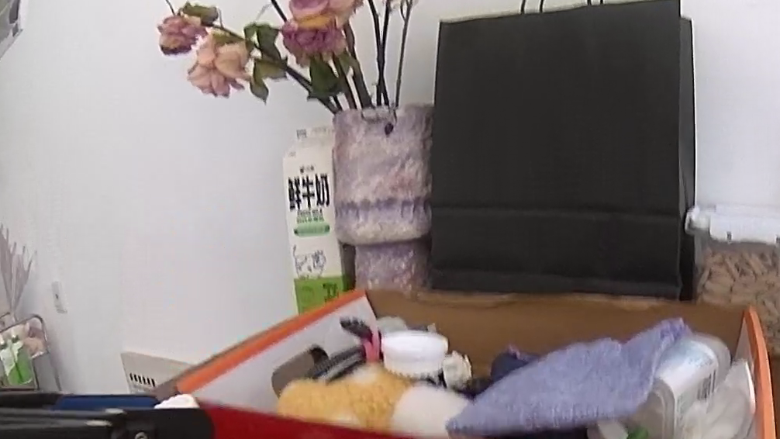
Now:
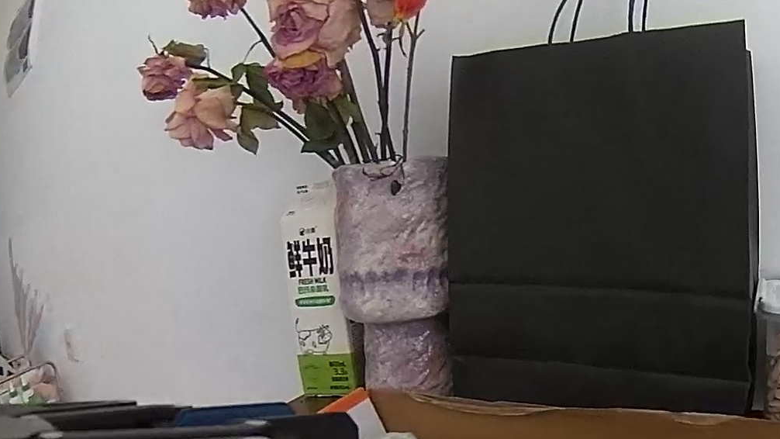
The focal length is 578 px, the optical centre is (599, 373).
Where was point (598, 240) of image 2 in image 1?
[557, 170]
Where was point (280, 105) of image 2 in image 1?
[285, 60]
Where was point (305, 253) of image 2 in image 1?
[304, 188]
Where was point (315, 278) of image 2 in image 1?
[313, 210]
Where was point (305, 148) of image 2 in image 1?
[309, 96]
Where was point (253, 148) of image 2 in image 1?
[263, 96]
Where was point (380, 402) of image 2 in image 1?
[374, 299]
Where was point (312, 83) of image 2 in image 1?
[322, 41]
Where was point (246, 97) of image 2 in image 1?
[257, 52]
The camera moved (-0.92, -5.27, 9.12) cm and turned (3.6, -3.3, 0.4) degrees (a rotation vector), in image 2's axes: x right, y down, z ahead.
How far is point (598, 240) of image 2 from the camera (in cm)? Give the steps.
Match in image 1: (557, 170)
Lens distortion: too large to triangulate
Depth ≈ 42.8 cm
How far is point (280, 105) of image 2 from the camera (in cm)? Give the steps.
Match in image 1: (285, 60)
Lens distortion: too large to triangulate
Depth ≈ 48.2 cm
